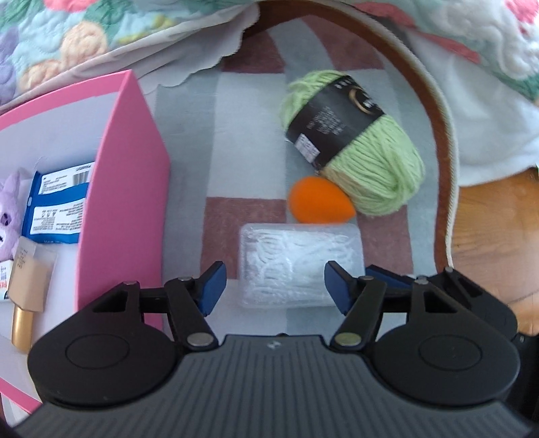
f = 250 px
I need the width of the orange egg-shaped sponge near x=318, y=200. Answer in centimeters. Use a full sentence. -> The breadth of the orange egg-shaped sponge near x=318, y=200 is about 4.7 centimeters.
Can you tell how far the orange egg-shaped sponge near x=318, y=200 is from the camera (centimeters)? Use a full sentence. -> The orange egg-shaped sponge near x=318, y=200 is at a depth of 17.6 centimeters.
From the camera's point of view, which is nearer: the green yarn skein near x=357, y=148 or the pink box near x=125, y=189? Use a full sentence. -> Comparing the green yarn skein near x=357, y=148 and the pink box near x=125, y=189, the smaller distance from the camera belongs to the pink box.
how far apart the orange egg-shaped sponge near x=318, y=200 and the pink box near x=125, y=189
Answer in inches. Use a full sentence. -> The distance from the orange egg-shaped sponge near x=318, y=200 to the pink box near x=125, y=189 is 4.9 inches.
